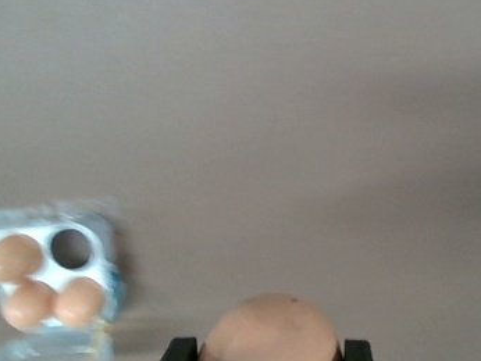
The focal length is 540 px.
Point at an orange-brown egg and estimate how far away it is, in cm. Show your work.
Location: (13, 258)
Endpoints: (0, 239), (20, 277)
Size in the image = √((20 − 0)² + (277 − 239)²) = 43 px
True size ≈ 3.7 cm
Depth = focal length × true size / size in the image = 540 × 3.7 / 43 = 46.5 cm
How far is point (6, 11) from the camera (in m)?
0.434
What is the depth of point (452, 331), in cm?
50.2
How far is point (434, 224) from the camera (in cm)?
47.0
